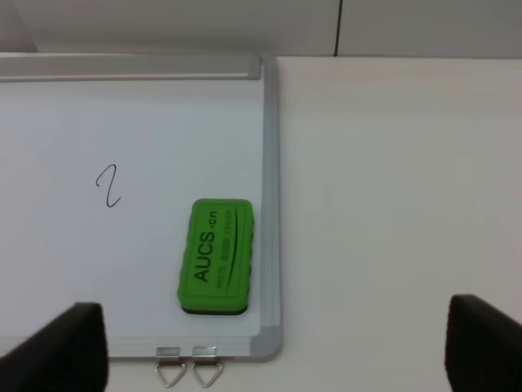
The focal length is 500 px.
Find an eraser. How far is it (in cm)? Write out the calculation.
Location: (216, 256)
Endpoints: (184, 254), (250, 258)
Size in the image = √((250 - 184)² + (258 - 254)²) = 66 px
Actual size ≈ 5.8 cm
Depth = focal length × actual size / size in the image = 500 × 5.8 / 66 = 43.9 cm
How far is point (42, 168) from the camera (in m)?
0.53
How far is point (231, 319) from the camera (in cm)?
41.9
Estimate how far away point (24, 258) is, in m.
0.46
